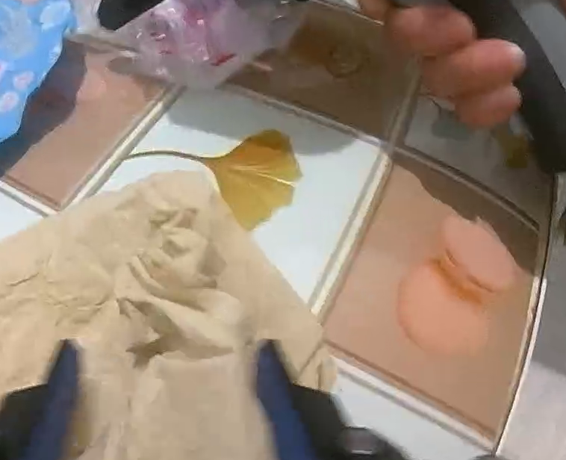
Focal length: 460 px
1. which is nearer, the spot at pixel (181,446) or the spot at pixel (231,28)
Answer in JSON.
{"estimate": "spot at pixel (181,446)"}
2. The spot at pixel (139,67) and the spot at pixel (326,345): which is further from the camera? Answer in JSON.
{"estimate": "spot at pixel (139,67)"}
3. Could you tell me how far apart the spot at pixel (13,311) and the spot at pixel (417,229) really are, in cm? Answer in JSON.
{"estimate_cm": 15.3}
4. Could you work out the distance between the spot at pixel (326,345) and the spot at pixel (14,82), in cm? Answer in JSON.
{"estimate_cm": 18.7}
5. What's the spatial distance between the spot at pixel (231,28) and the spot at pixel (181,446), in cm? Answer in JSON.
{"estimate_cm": 17.0}
